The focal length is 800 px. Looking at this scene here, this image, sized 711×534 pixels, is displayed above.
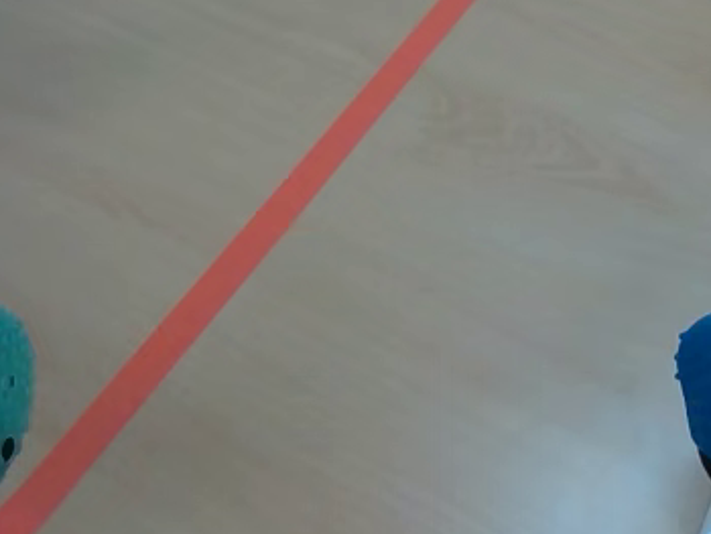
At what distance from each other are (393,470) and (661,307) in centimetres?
15.0

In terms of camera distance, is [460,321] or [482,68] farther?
[482,68]

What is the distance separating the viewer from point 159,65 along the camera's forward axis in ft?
1.61

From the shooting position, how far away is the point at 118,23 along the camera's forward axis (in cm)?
51.8

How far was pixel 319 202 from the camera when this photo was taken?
42.0 centimetres

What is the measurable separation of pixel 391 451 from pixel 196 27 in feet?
1.01

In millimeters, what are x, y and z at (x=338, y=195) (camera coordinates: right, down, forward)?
(-8, -37, 422)

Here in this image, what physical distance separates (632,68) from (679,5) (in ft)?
0.23

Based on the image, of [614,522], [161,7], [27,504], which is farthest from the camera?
[161,7]

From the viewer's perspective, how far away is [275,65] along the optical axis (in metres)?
0.48

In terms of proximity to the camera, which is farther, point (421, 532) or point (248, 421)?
point (248, 421)

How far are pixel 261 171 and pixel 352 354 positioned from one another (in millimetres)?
124

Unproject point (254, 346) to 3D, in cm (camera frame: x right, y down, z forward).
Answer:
(-4.6, 3.7, 37.3)

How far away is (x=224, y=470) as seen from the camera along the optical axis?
0.34 meters

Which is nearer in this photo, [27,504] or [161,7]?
[27,504]

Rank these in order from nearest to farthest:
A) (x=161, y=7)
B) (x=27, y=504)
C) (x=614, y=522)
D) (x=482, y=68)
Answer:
(x=614, y=522) < (x=27, y=504) < (x=482, y=68) < (x=161, y=7)

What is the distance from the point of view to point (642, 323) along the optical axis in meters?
0.36

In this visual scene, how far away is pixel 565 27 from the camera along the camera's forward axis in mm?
486

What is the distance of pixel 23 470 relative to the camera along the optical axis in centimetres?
34.6

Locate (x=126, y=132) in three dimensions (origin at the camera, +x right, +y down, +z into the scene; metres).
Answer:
(-0.126, -0.074, 0.460)

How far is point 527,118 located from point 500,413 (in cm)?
18.2

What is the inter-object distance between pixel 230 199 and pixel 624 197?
0.674 ft

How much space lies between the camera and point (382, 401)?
351 mm
